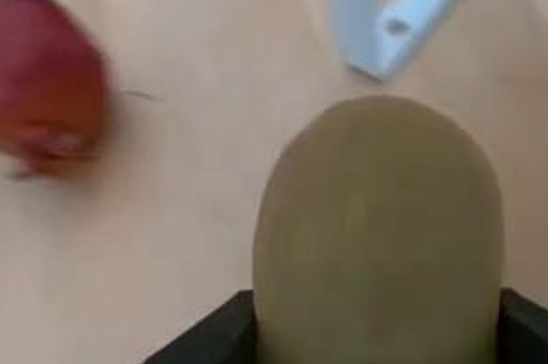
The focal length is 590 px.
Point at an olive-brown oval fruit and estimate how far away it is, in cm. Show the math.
Pixel: (379, 224)
Opposite edges: (253, 283), (499, 283)
Span in the image = 499 - 253 = 246 px
True span ~ 3.9 cm
Depth = focal length * true span / span in the image = 590 * 3.9 / 246 = 9.4 cm
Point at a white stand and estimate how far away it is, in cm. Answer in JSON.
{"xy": [401, 26], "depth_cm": 19.1}
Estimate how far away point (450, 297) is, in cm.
8.9
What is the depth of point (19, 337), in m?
0.163
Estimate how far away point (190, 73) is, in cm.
19.5
